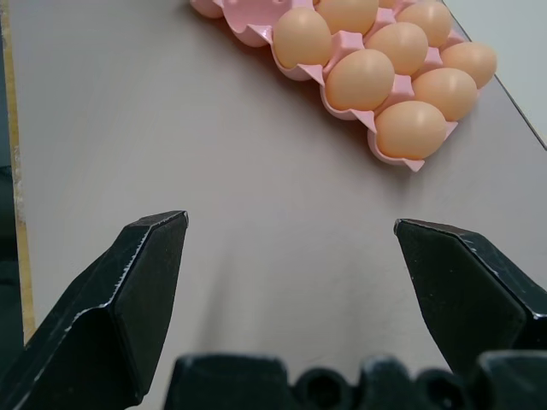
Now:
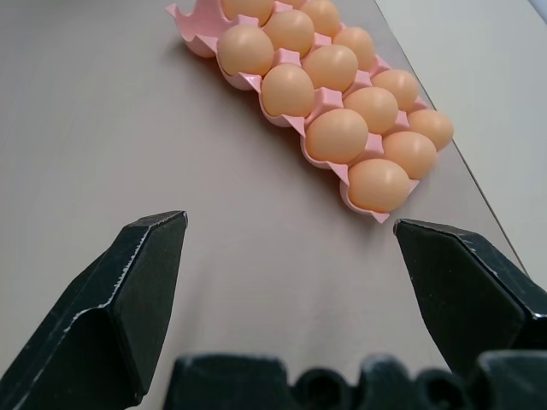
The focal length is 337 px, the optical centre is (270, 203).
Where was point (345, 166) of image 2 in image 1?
[371, 112]
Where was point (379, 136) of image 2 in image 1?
[407, 76]
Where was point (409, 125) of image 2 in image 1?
[443, 62]
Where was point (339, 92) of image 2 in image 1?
[359, 34]
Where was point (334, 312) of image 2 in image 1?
[370, 268]
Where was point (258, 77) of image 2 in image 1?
[269, 27]
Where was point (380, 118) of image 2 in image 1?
[408, 57]
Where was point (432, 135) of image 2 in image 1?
[470, 69]
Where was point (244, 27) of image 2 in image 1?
out of view
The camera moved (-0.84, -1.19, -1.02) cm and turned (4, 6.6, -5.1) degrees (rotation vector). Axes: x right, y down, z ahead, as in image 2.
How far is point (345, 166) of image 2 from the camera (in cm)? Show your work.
In image 1: (371, 112)
Lens distortion: small
Corrected for the turn = (371, 112) rotated by (-4, -6.6, 5.1) degrees = (335, 146)
Parallax in y = 146 - 166 = -20 px
Pixels from centre = 146 - 203 = -57 px
Depth = (focal length · move down - pixels from centre · move ahead) / parallax = (337 · (-1.19) - (-57) · (-1.02)) / (-20) = (-401.03 - 58.14) / (-20) = -459.17 / (-20) = 23.0 cm
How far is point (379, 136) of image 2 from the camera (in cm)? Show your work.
In image 1: (407, 76)
Lens distortion: small
Corrected for the turn = (407, 76) rotated by (-4, -6.6, 5.1) degrees = (370, 117)
Parallax in y = 117 - 136 = -19 px
Pixels from centre = 117 - 203 = -86 px
Depth = (focal length · move down - pixels from centre · move ahead) / parallax = (337 · (-1.19) - (-86) · (-1.02)) / (-19) = (-401.03 - 87.72) / (-19) = -488.75 / (-19) = 25.7 cm
